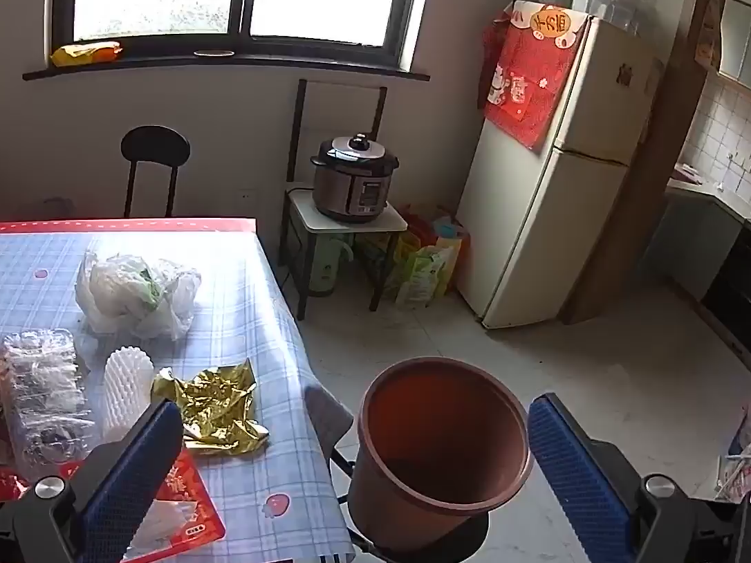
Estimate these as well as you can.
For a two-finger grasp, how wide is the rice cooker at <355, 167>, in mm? 266mm
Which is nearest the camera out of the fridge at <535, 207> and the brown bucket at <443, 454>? the brown bucket
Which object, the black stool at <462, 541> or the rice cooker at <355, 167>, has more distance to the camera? the rice cooker
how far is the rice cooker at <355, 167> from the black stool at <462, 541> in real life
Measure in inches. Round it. 44in
